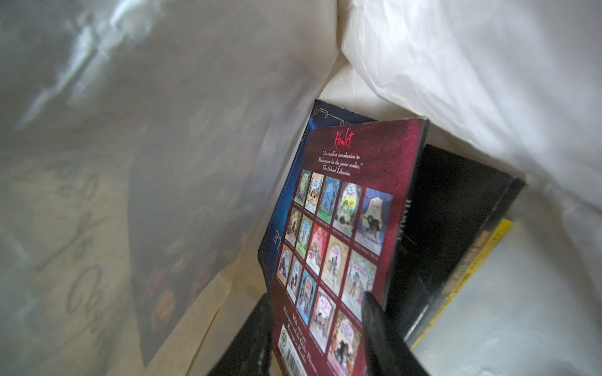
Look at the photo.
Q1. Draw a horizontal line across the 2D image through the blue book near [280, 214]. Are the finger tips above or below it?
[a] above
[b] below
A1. [b] below

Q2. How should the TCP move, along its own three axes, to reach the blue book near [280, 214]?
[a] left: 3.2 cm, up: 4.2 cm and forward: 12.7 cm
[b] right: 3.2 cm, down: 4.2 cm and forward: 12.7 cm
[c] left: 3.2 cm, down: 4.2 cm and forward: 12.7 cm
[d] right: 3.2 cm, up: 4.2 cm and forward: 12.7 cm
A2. [c] left: 3.2 cm, down: 4.2 cm and forward: 12.7 cm

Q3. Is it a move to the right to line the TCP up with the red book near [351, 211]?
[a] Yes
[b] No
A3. [a] Yes

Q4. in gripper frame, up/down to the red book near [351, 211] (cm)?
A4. up: 1.0 cm

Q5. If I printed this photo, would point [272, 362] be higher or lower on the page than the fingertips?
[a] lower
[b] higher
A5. [a] lower

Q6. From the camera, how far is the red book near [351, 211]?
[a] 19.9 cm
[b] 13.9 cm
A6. [b] 13.9 cm

